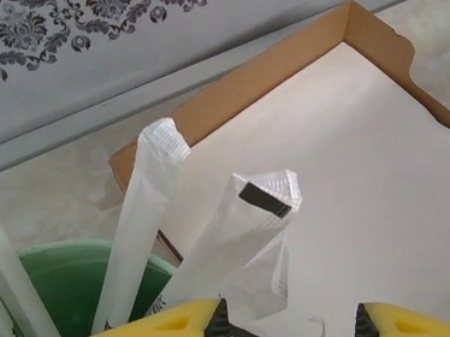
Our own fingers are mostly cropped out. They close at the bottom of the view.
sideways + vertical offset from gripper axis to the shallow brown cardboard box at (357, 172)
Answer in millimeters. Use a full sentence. In gripper coordinates, pointing the fingers straight at the shallow brown cardboard box at (357, 172) calls for a shift of 44 mm right and 82 mm down.
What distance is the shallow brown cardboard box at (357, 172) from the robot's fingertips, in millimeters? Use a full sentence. The shallow brown cardboard box at (357, 172) is located 233 mm from the end effector's fingertips.
